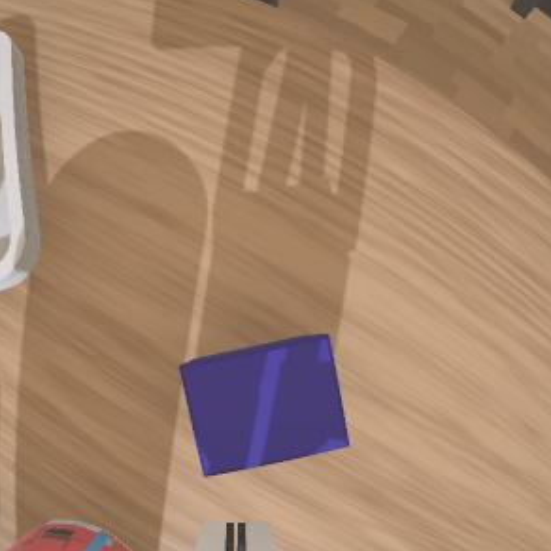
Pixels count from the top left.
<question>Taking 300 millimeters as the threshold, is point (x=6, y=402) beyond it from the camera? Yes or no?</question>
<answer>no</answer>
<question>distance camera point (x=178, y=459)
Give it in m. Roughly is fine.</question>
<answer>I'd estimate 0.16 meters.</answer>
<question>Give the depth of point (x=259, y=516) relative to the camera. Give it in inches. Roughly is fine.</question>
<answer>6 inches or so.</answer>
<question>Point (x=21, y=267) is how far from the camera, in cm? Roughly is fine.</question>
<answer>15 centimeters or so.</answer>
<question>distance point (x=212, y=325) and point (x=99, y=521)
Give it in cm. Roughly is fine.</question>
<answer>They're about 10 centimeters apart.</answer>
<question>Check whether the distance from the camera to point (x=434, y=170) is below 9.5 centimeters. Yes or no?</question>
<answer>no</answer>
